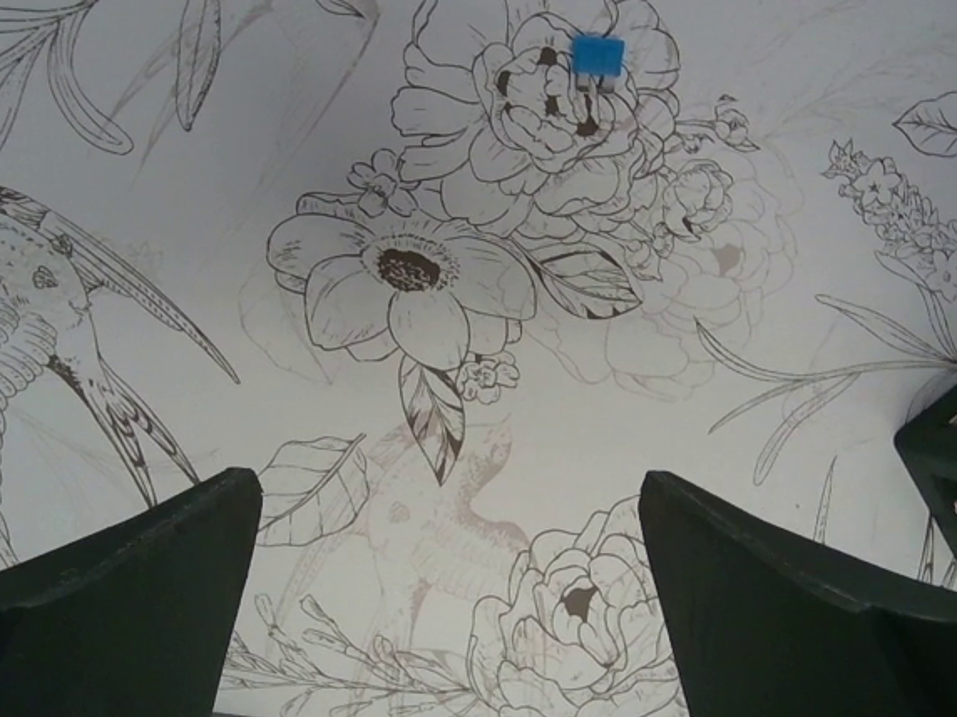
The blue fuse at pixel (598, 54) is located 18 cm from the end effector's fingertips.
